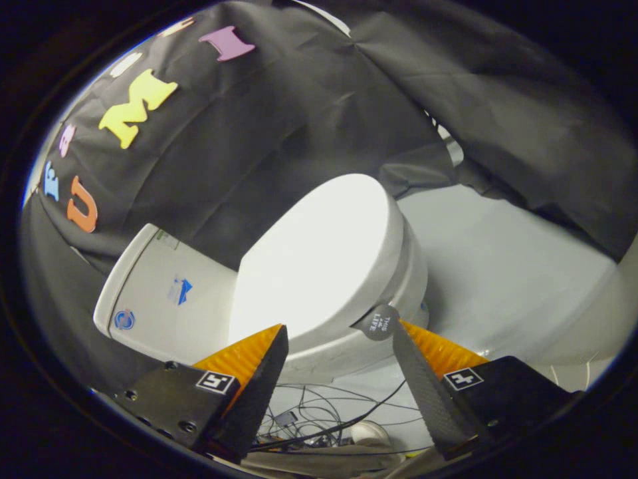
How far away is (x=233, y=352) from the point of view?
0.099m

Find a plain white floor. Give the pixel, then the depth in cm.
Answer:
(508,273), 42.6 cm

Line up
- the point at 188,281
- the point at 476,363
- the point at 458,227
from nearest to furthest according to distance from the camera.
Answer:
the point at 476,363 < the point at 188,281 < the point at 458,227

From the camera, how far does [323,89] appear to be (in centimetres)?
72.3

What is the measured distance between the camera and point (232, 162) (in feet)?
2.872

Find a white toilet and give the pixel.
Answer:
[316,279]

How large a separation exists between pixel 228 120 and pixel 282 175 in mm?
419

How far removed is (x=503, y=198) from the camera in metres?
0.555

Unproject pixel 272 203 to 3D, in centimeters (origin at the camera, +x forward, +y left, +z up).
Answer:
(106.7, 24.2, 20.7)

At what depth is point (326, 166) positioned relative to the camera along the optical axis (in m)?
1.017

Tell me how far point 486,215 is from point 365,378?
75.0cm

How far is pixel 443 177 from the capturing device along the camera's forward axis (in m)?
0.817

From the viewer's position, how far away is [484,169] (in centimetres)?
62.1

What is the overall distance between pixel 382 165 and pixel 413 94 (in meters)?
0.487

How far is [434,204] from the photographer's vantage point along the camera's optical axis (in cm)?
78.4

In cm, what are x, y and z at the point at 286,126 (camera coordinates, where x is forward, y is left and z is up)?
(84.6, 16.5, 59.0)

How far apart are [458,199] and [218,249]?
1.239m

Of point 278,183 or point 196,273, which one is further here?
point 278,183

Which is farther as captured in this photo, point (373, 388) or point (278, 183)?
point (278, 183)
